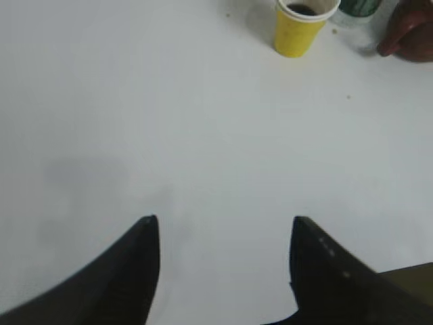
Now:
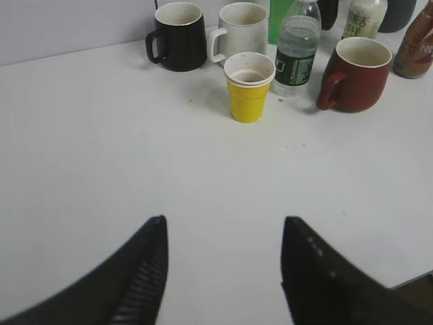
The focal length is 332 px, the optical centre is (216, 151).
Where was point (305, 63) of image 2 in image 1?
out of view
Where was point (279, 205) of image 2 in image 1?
[305, 166]
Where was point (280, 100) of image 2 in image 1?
[334, 31]
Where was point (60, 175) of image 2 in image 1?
[77, 93]
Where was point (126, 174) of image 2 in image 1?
[147, 103]
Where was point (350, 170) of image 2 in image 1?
[393, 138]
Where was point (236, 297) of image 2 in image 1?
[243, 255]
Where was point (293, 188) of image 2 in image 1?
[325, 149]
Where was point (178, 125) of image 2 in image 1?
[209, 49]
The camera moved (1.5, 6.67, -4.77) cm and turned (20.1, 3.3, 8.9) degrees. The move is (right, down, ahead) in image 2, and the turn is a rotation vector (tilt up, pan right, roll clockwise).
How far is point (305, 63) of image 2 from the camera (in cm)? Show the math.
Same point in image 1: out of view, so can't triangulate
Depth by eye ~ 49.9 cm
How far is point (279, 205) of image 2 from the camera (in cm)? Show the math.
Same point in image 1: (305, 166)
Lens distortion: small
With the camera's turn undone = (305, 166) rotated by (-20.1, -3.3, -8.9) degrees = (301, 274)
Parallax in y = 274 - 205 = 69 px
Pixels from centre = 274 - 151 = 123 px
Depth = (focal length * move down - pixels from centre * move ahead) / parallax = (332 * 6.67 - 123 * (-4.77)) / 69 = (2214.44 - (-586.71)) / 69 = 2801.15 / 69 = 40.6 cm
